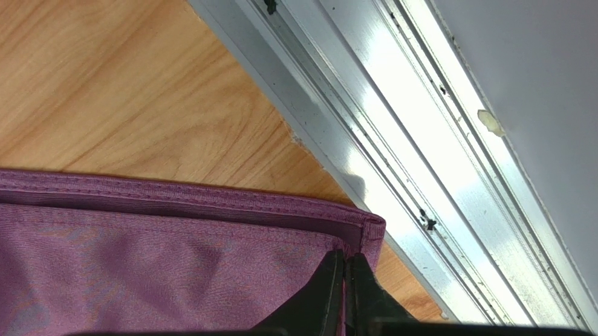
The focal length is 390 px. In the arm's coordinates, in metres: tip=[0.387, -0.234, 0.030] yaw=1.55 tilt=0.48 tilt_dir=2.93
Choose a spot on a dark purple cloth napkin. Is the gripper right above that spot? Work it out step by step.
Dark purple cloth napkin: pixel (99, 252)
Where the gripper would land: (340, 251)
Error right in the picture ≈ -0.092 m
Error up in the picture ≈ 0.005 m
Picture right, in the arm's axes = (cos(yaw), sin(yaw)) = (cos(1.55), sin(1.55)) = (0.021, 1.000)
Picture up, in the arm's axes = (-sin(yaw), cos(yaw)) = (-1.000, 0.021)
Move = error right * picture right + error up * picture up = -0.092 * (0.021, 1.000) + 0.005 * (-1.000, 0.021) = (-0.007, -0.092) m
New position = tip + move = (0.387, -0.234) + (-0.007, -0.092) = (0.380, -0.326) m
Length of the move = sqrt((-0.007)^2 + (-0.092)^2) = 0.092 m
Lined up (within 0.02 m)? 0.092 >= 0.02, so no
